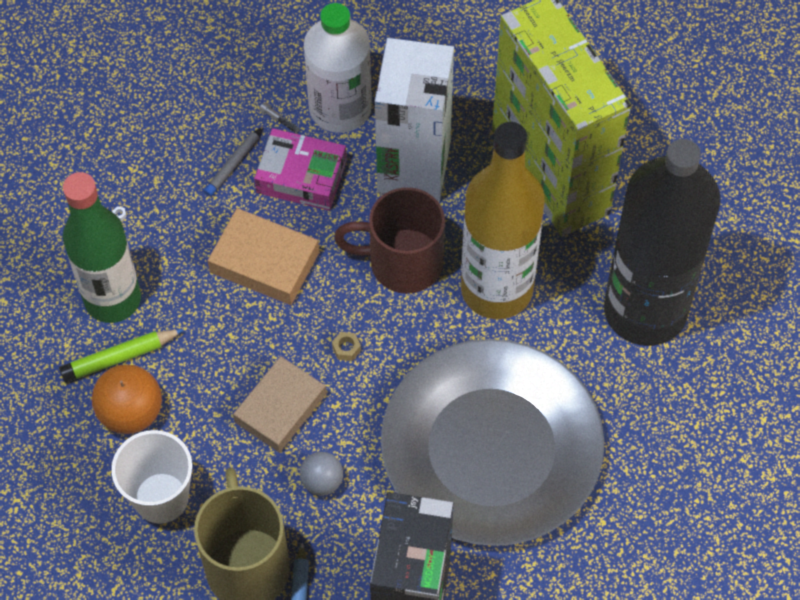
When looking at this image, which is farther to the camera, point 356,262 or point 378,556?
point 356,262

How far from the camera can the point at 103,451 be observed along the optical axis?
195.9 centimetres

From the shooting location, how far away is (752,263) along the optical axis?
2.053m

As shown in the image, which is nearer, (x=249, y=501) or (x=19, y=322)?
(x=249, y=501)

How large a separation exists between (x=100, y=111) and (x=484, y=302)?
0.486 meters

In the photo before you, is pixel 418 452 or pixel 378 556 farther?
pixel 418 452

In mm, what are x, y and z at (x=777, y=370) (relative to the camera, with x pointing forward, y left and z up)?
(1997, -386, -72)

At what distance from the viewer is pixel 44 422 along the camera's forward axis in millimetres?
1974

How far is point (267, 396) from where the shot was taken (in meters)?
1.961

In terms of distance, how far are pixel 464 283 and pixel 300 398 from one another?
0.207m

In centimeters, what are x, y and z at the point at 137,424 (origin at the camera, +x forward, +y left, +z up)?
(193.0, 25.9, -12.3)

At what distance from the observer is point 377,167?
2044 mm

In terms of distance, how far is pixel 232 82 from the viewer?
215.7 cm

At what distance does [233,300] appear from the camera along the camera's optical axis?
203.5 centimetres

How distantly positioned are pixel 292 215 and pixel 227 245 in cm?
8.8

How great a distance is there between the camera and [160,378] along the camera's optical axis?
6.547ft

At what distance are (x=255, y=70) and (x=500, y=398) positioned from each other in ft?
1.565
